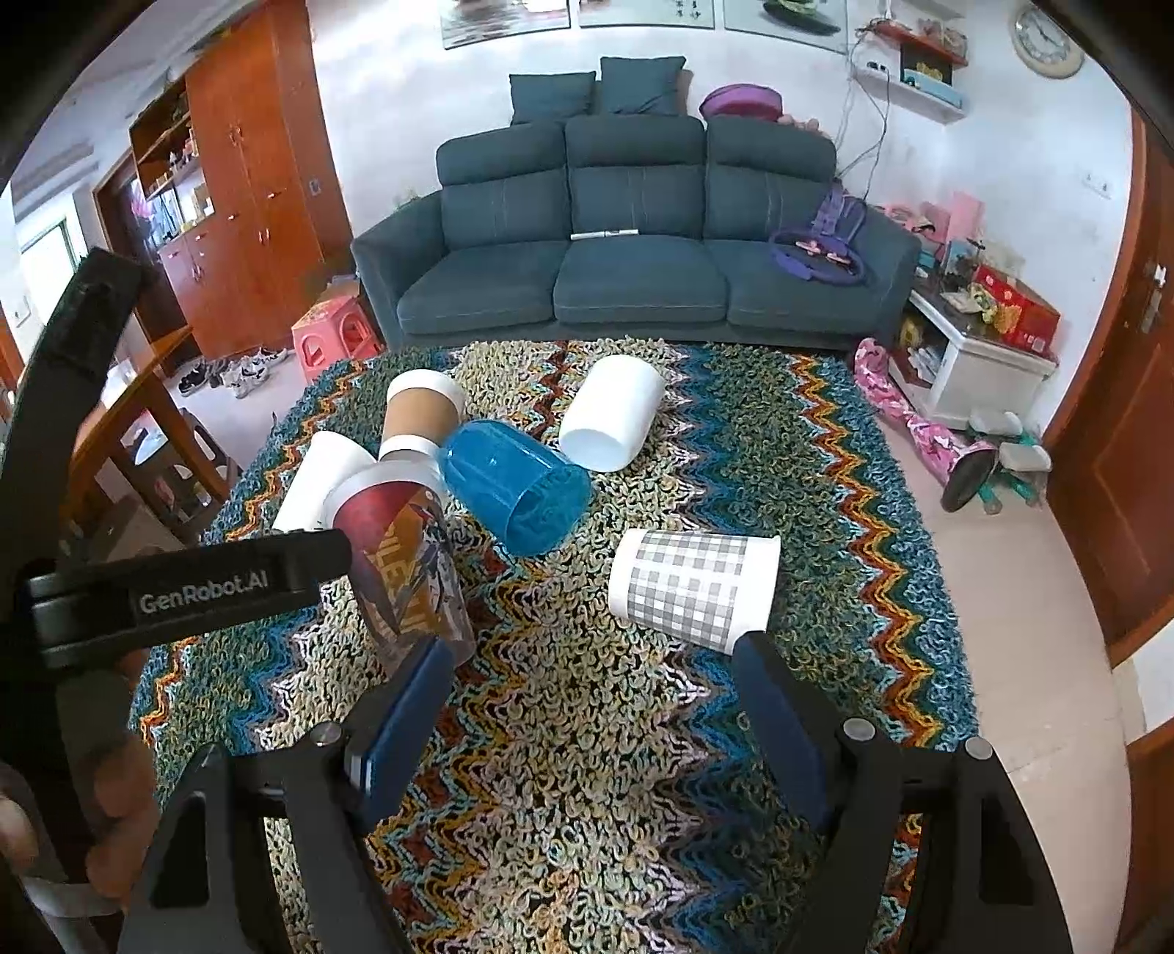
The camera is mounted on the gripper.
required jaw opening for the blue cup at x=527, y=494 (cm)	6.3
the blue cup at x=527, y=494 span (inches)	4.2
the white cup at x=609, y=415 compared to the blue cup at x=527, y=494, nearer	blue cup
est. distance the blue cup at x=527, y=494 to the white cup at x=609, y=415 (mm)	95
